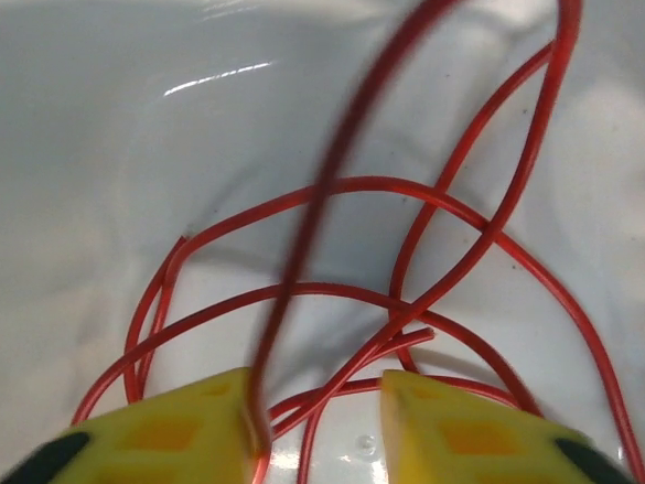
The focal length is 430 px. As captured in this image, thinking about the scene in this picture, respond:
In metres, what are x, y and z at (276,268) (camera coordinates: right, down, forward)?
(-0.013, 0.007, 0.116)

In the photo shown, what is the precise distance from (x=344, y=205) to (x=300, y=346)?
41mm

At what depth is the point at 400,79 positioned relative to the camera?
0.334 ft

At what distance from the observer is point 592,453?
0.061m

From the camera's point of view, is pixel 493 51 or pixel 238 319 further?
pixel 238 319

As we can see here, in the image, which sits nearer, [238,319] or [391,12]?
[391,12]

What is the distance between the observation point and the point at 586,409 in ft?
0.359

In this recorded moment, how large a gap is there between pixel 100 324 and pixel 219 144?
6.1 centimetres

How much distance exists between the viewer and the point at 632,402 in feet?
0.347

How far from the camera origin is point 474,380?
0.113 m

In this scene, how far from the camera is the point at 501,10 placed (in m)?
0.093

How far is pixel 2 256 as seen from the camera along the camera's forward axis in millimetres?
94

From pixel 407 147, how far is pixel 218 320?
7.0 centimetres

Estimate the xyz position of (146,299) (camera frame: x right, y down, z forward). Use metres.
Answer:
(-0.050, 0.016, 0.121)

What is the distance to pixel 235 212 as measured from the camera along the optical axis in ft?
0.380

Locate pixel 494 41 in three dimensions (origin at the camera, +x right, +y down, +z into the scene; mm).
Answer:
(39, -45, 96)

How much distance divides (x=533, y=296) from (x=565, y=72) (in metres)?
0.053

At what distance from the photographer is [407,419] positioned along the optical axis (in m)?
0.071

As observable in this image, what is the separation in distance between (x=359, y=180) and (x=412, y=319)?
38 mm

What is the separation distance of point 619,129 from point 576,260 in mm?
31
